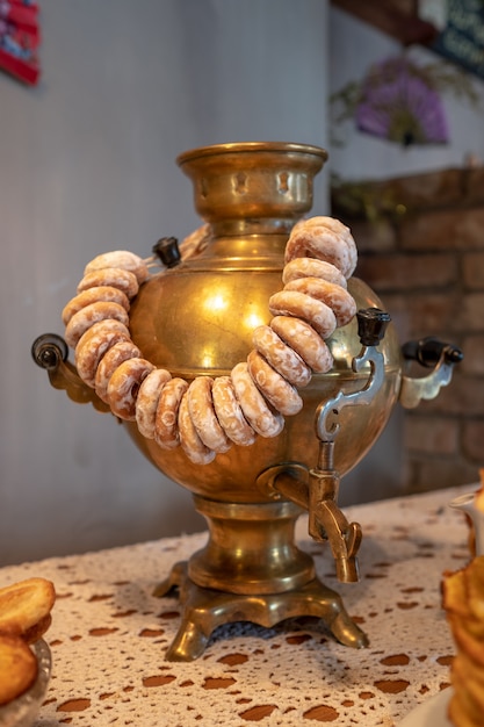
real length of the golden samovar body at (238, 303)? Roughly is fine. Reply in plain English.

308 mm or so.

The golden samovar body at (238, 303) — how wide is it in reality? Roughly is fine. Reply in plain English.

Something like 217 mm.

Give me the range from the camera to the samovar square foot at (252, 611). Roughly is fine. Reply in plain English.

About 1055 mm.

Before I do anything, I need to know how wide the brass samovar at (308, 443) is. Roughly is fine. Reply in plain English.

Looks like 344 mm.

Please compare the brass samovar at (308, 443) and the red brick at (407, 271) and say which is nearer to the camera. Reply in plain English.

That would be the brass samovar.

